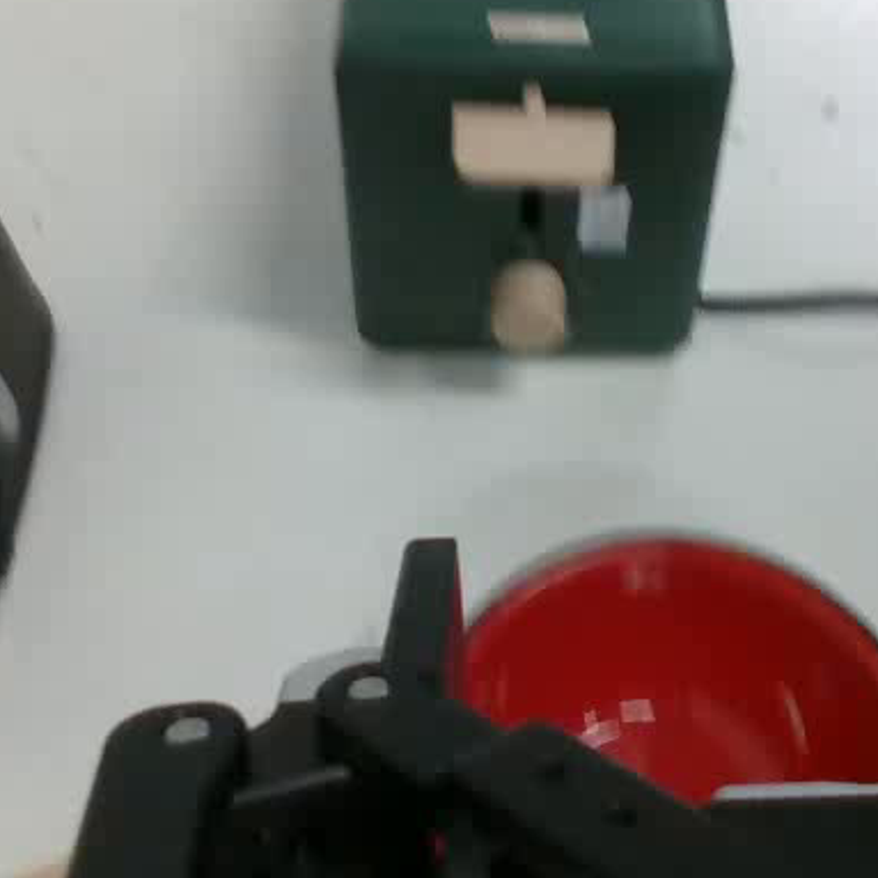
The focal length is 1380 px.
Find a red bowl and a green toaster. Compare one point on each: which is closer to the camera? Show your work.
Red bowl: at (693, 659), depth ~ 48.0 cm
Green toaster: at (535, 67), depth ~ 42.4 cm
Comparison: 42.4 < 48.0
Closer: green toaster
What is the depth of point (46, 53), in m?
0.638
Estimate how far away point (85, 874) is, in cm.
10.6
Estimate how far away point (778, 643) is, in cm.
47.1
